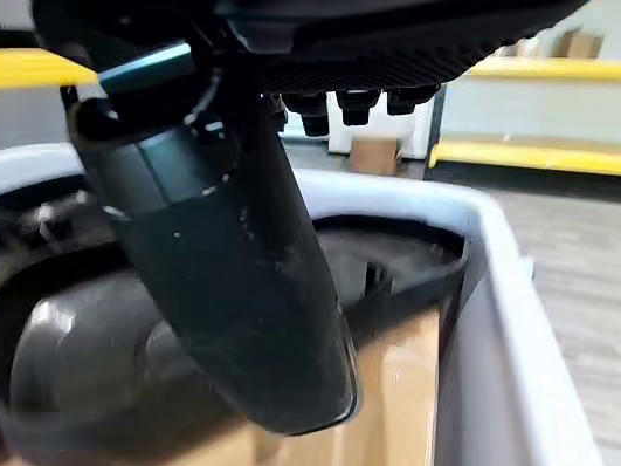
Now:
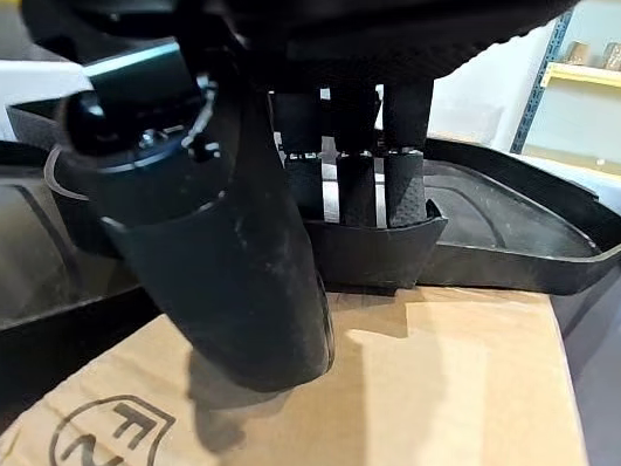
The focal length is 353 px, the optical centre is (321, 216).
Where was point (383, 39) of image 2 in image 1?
on the gripper
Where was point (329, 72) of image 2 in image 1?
on the gripper
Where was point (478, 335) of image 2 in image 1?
hidden
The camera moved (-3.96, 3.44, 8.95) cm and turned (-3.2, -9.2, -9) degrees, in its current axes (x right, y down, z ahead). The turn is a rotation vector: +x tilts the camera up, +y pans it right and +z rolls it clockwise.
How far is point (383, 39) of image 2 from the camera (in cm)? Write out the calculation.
In image 1: it moves with the camera, so can't triangulate
Depth by eye ~ 5.3 cm
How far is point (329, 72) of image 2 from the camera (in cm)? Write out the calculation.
In image 1: it moves with the camera, so can't triangulate
Depth by eye ~ 6.6 cm
